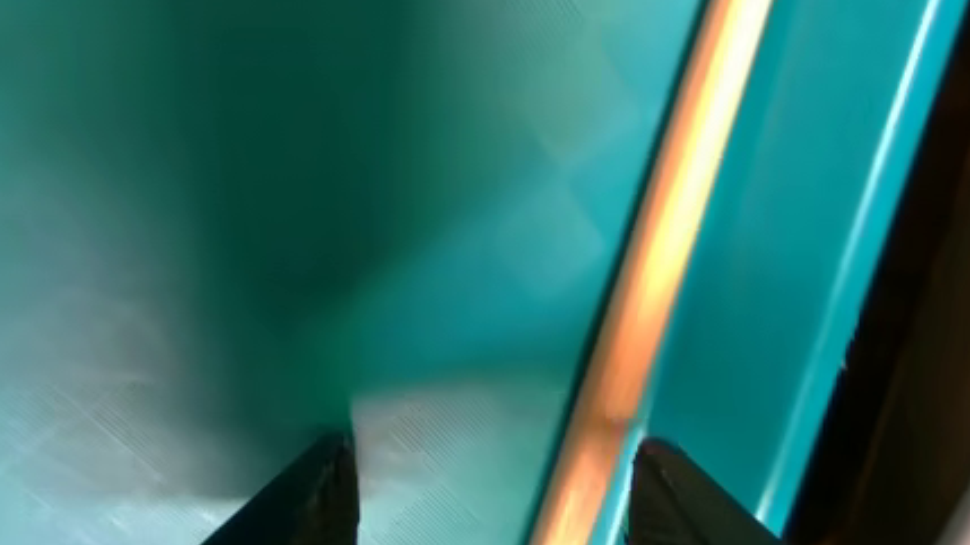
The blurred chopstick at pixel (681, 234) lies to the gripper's right.
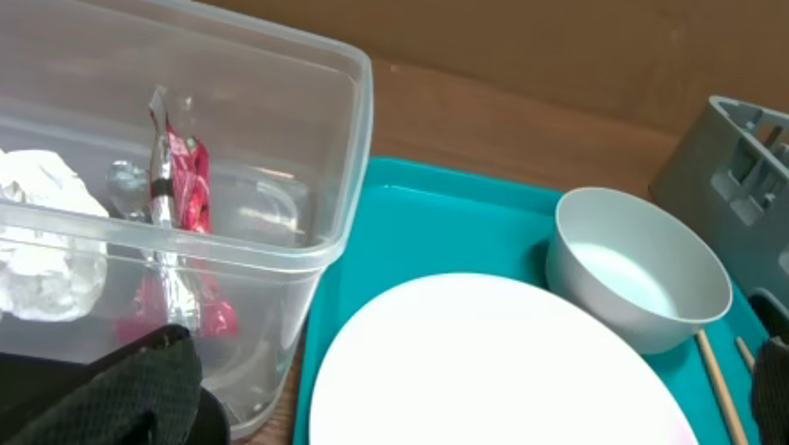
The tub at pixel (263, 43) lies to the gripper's left.
